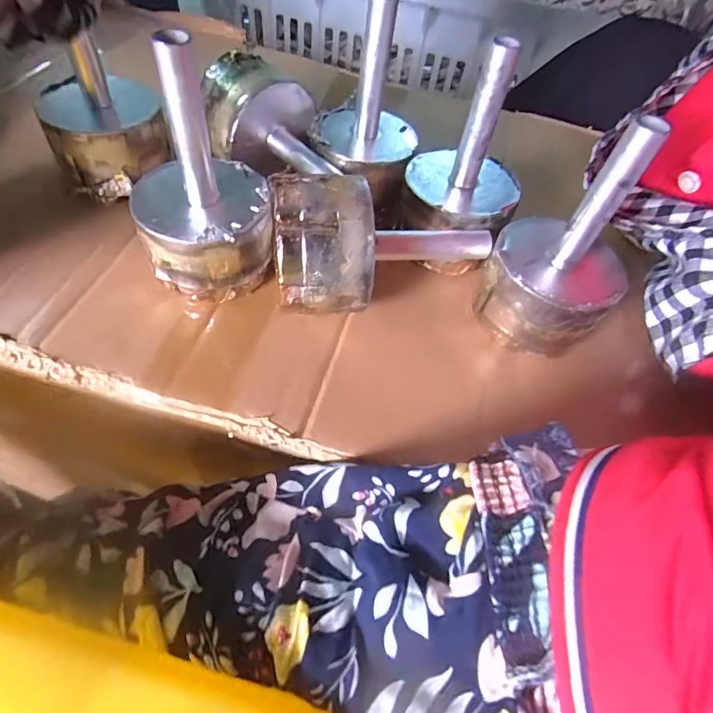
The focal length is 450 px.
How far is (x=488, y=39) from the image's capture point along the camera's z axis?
505mm

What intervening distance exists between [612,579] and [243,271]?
18.5 cm

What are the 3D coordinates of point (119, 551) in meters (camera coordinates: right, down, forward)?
(-0.094, 0.077, 0.179)

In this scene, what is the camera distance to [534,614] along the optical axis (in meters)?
0.13

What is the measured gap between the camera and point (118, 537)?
0.603ft

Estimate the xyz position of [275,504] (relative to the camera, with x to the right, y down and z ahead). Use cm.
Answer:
(-3.4, 6.2, 19.0)

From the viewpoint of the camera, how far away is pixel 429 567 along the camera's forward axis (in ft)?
0.48

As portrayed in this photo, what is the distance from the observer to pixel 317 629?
0.14 m

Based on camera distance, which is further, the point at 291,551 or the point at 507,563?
the point at 291,551

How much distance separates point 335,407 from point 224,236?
88mm

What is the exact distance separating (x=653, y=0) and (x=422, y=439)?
38.72 inches

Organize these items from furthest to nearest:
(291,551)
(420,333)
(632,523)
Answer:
(420,333)
(291,551)
(632,523)

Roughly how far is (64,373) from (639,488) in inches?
8.82

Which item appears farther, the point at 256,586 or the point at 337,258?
the point at 337,258

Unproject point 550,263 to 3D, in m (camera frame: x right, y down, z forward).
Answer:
(0.091, -0.044, 0.213)

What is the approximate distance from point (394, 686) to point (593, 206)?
18.9cm

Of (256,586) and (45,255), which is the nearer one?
(256,586)

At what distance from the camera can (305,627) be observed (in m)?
0.14

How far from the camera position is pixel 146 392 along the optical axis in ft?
0.65

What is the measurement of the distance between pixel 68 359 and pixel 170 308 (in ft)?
0.17

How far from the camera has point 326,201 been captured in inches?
7.27

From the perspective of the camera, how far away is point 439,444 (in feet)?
0.65

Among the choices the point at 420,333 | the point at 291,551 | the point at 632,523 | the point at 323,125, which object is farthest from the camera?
the point at 323,125
